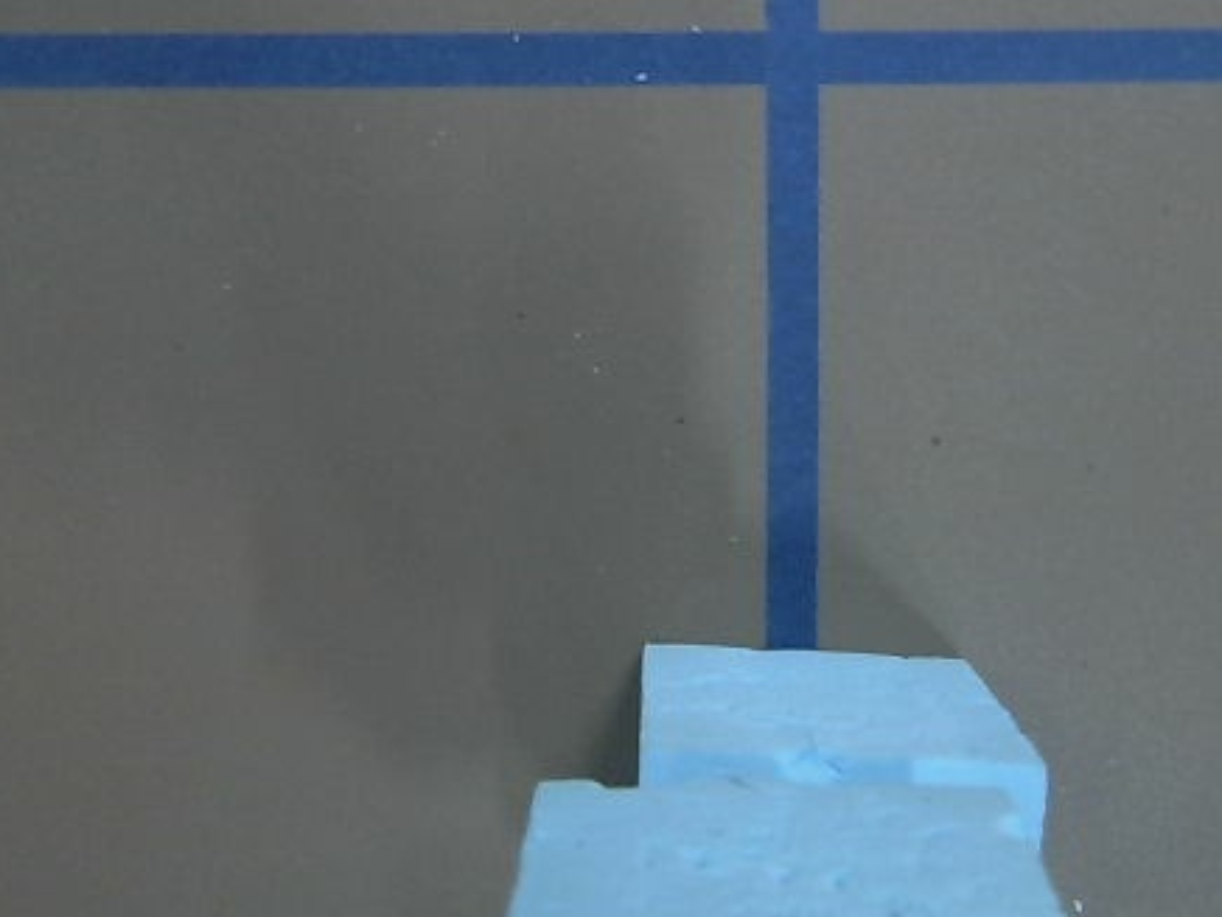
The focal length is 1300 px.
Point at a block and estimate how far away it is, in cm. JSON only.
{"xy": [811, 719], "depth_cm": 21.3}
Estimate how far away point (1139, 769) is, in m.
0.257
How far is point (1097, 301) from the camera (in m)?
0.250
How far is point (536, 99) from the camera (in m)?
0.246
